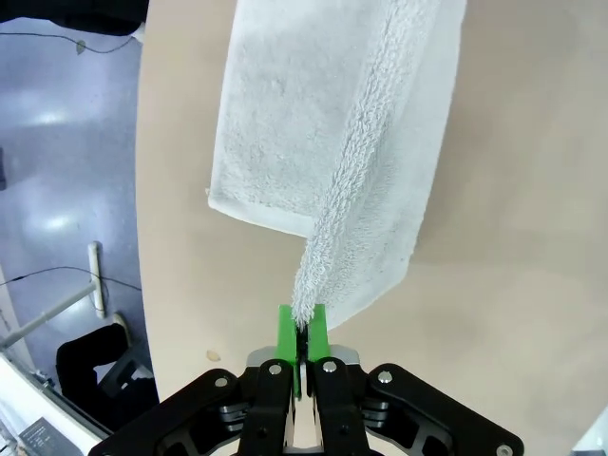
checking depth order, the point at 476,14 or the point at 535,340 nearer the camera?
The point at 476,14.
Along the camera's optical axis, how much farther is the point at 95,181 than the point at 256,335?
46 in.
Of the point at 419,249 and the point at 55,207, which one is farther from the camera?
The point at 55,207.
